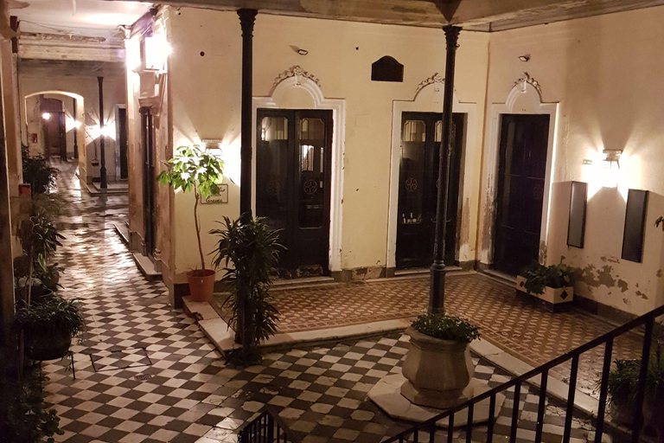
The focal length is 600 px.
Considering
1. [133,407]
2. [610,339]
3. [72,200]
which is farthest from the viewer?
[72,200]

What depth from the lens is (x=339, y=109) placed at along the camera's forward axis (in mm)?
9055

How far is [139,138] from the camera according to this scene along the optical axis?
10672mm

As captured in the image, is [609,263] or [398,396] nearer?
[398,396]

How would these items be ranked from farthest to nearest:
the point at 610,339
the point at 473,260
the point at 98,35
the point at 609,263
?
the point at 98,35 > the point at 473,260 > the point at 609,263 > the point at 610,339

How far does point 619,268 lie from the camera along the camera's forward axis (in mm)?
7711

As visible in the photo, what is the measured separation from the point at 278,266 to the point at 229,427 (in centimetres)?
418

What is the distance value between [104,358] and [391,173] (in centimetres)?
501

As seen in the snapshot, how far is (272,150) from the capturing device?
8.91 m

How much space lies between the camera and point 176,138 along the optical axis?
26.8 ft

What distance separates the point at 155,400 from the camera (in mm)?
5695

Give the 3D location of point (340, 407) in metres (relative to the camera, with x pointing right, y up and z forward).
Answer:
(0.08, -1.73, 5.63)

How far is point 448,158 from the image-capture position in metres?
7.07

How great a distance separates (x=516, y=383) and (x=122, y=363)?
16.2ft

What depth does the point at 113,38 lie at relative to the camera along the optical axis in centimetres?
1301

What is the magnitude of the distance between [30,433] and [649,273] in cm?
677

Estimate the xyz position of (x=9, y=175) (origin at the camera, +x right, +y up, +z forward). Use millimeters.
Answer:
(-4176, 600, 7816)

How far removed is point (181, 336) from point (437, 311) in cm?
310

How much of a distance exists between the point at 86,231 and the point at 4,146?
354 inches

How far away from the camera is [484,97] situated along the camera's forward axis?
9.94m

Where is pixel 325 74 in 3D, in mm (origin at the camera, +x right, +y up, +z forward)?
(-96, 2161, 8891)

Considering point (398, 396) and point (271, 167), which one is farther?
point (271, 167)

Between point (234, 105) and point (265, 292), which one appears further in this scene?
point (234, 105)
